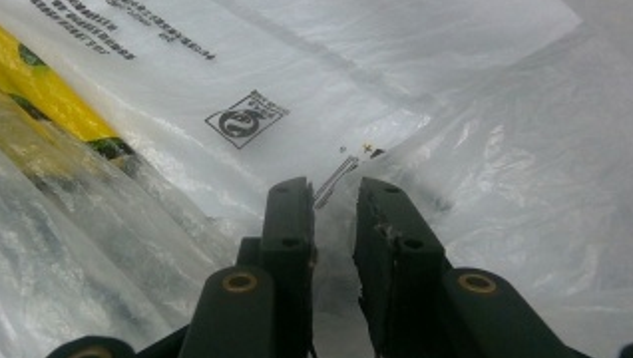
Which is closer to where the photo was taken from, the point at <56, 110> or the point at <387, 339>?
the point at <387, 339>
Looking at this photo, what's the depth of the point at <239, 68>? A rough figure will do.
0.16 m
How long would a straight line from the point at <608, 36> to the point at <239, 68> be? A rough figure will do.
0.16 m
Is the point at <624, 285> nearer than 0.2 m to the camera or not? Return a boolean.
true
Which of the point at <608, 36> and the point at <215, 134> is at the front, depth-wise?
the point at <215, 134>
